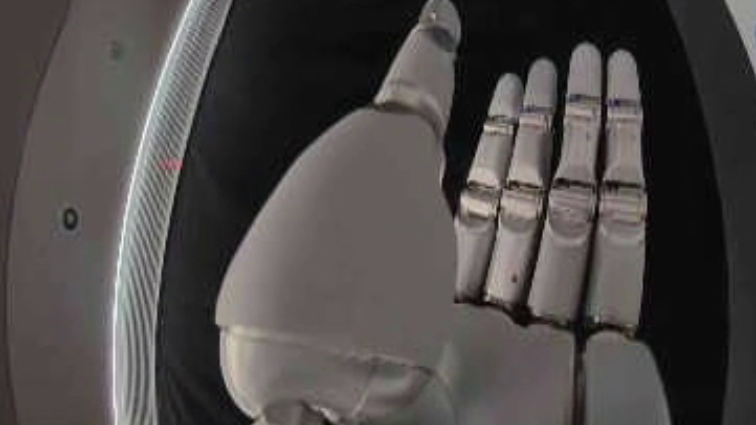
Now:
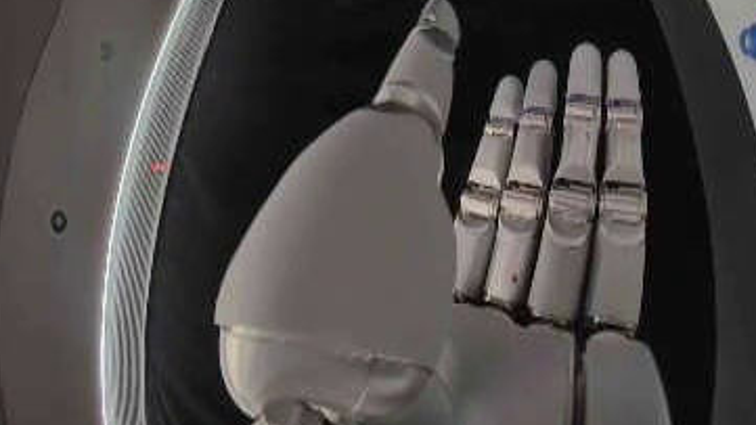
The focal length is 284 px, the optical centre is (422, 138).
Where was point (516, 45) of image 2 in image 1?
[519, 42]
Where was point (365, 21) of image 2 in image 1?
[373, 18]
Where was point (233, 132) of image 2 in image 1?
[242, 130]
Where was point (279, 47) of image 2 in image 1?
[287, 44]
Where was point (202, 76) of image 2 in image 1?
[211, 74]
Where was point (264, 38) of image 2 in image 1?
[273, 36]
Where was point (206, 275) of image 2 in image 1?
[216, 272]
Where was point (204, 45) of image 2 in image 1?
[213, 43]
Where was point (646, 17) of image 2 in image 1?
[657, 12]
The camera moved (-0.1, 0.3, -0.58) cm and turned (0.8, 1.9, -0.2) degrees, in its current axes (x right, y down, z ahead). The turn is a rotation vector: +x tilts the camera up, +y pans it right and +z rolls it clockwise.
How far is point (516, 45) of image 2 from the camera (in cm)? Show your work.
Same point in image 1: (519, 42)
Lens distortion: too large to triangulate
Depth ≈ 63.7 cm
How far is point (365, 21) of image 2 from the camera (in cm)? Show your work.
Same point in image 1: (373, 18)
Lens distortion: too large to triangulate
Depth ≈ 85.9 cm
